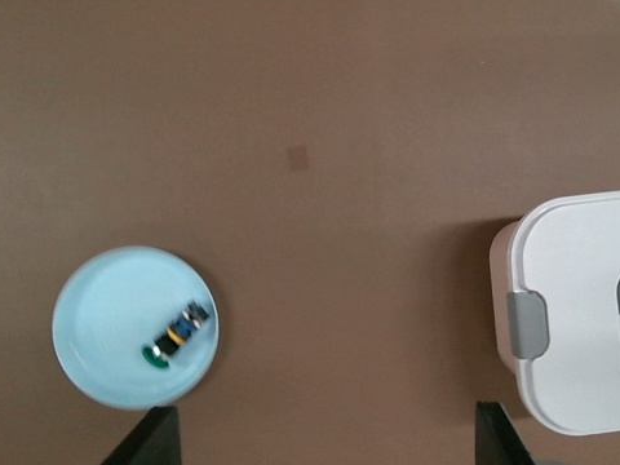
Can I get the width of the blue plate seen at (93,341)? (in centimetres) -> approximately 18.8 cm
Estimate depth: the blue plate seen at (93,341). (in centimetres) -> approximately 58.4 cm
